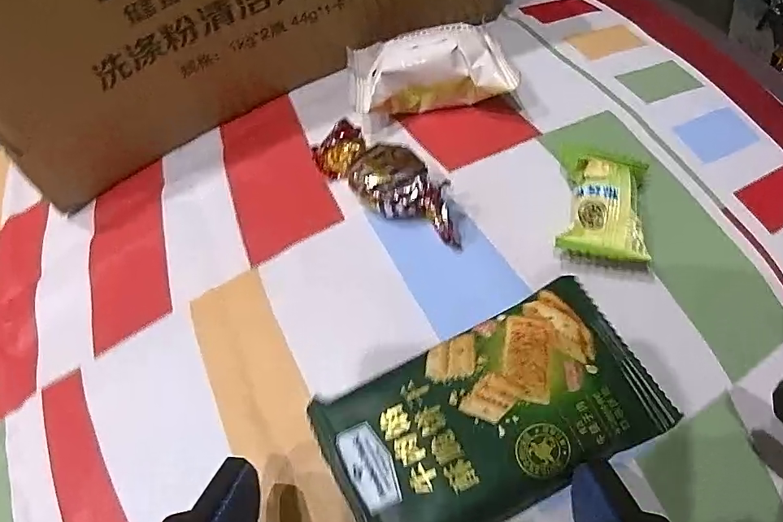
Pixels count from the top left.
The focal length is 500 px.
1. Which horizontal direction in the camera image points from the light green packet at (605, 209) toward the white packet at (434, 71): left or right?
Left.
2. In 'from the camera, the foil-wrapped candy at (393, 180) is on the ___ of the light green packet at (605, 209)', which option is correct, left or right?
Left.
